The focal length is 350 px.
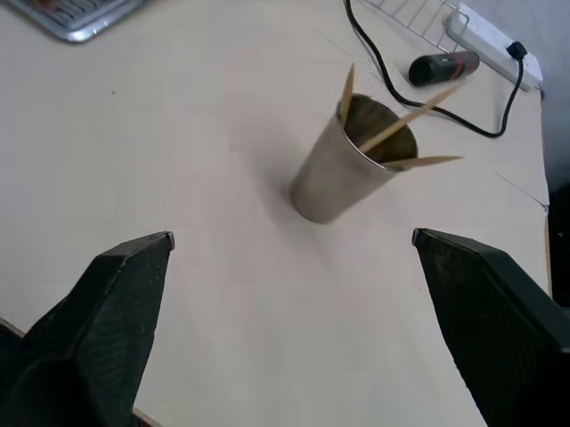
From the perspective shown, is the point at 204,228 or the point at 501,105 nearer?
the point at 204,228

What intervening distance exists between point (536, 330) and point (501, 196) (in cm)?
42.1

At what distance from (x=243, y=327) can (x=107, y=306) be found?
0.17 meters

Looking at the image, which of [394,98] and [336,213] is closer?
[336,213]

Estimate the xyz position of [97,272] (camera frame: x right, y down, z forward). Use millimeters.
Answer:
(-36, 12, 69)

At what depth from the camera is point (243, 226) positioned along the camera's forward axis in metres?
0.26

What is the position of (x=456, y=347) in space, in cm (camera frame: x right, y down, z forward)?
(4.1, 3.1, 8.1)

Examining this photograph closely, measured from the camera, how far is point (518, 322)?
0.201 feet

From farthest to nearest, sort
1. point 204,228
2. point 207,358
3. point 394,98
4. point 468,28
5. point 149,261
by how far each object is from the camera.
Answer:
point 468,28, point 394,98, point 204,228, point 207,358, point 149,261

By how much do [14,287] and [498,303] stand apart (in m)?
0.22

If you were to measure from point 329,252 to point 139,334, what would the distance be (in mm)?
216

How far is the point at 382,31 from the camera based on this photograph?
0.50m

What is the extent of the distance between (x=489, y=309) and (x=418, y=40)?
568mm

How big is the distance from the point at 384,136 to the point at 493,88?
0.44 m

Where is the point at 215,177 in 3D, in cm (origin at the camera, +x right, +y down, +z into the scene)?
(-5.0, -2.8, 27.5)

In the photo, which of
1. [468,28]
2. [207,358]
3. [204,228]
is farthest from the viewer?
[468,28]

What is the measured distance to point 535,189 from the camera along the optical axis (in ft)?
1.49

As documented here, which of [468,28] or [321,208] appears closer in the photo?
[321,208]

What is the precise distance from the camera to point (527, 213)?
1.375 feet

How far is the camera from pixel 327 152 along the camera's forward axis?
23.8 cm

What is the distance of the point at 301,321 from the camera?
243 millimetres

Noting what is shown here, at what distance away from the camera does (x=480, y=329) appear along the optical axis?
72 millimetres

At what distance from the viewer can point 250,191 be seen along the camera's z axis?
0.923 ft
